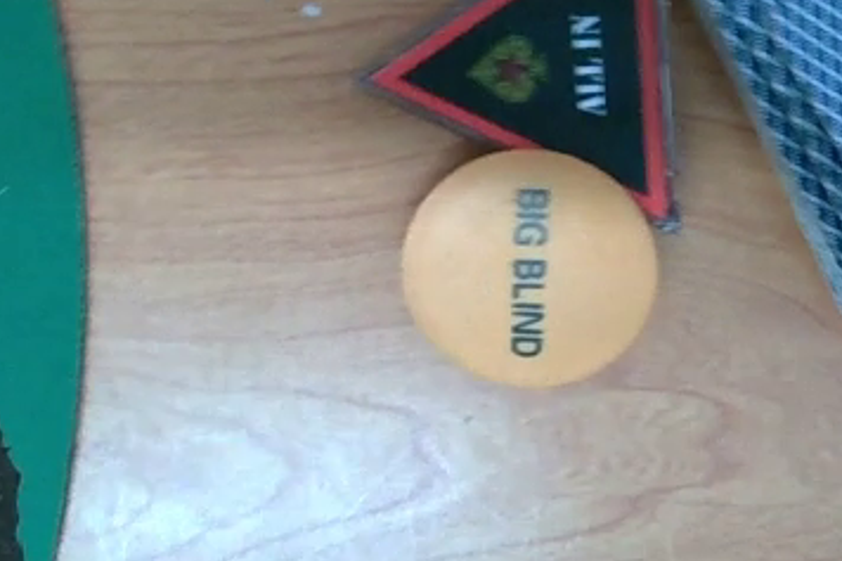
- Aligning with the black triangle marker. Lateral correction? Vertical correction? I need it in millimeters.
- right 14mm / up 8mm
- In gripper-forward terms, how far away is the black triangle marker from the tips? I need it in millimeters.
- around 90mm
